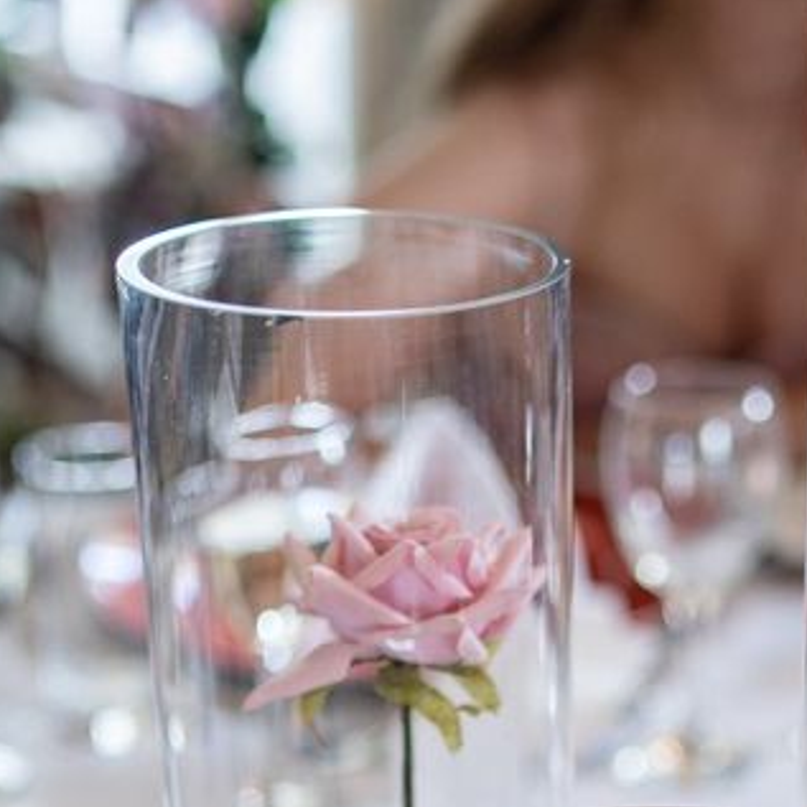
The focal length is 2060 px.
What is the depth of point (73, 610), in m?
1.039
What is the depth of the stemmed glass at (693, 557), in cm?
102.6
